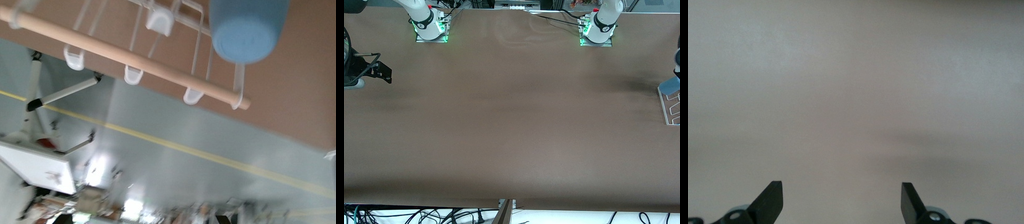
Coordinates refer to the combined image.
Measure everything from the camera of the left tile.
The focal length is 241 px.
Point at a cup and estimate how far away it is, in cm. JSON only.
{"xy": [249, 17], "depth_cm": 18.8}
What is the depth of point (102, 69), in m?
0.526
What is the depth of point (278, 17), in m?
0.198
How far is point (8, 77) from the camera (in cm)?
232.0
